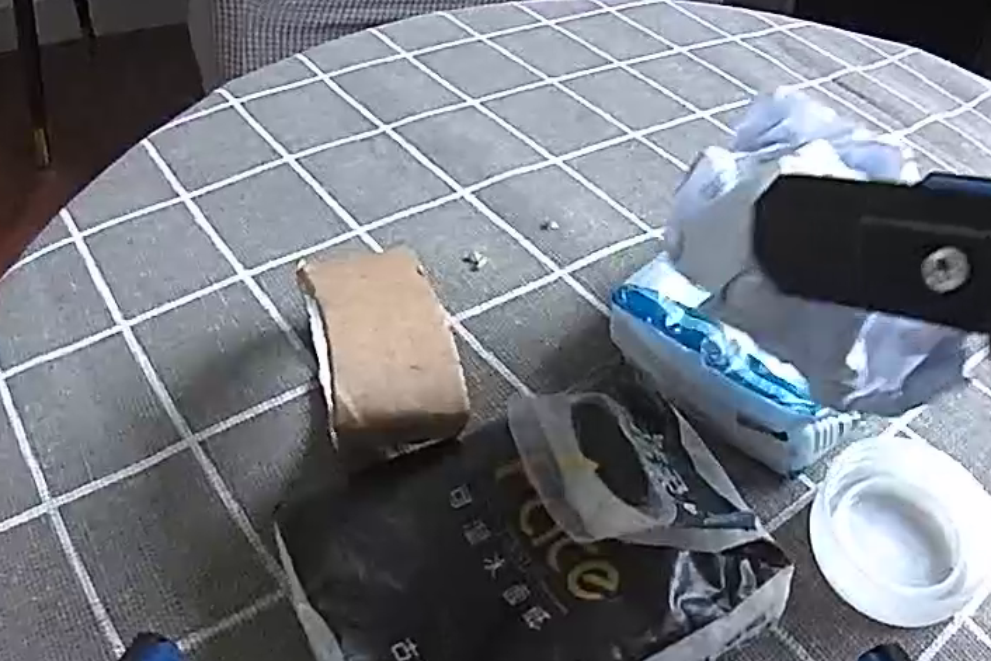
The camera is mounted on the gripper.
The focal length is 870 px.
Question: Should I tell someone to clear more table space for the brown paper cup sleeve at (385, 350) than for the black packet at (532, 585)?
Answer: no

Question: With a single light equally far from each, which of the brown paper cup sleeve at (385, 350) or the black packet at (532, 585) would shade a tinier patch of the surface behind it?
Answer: the brown paper cup sleeve

